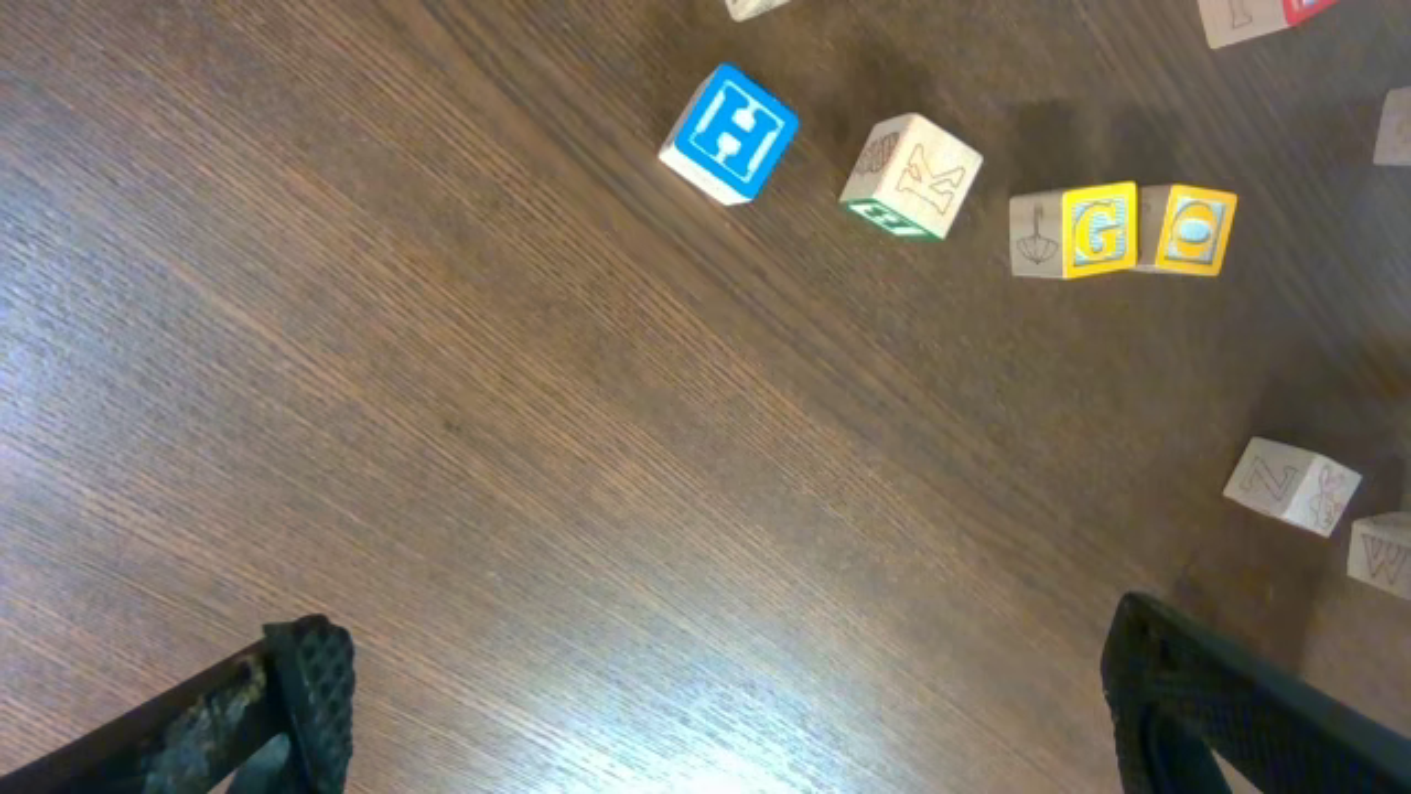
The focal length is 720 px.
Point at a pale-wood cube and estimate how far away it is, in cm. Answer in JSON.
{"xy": [1379, 554], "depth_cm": 34.1}
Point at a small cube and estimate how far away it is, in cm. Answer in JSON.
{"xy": [1290, 484], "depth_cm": 30.1}
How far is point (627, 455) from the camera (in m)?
0.26
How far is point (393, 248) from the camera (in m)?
0.23
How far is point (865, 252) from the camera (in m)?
0.27
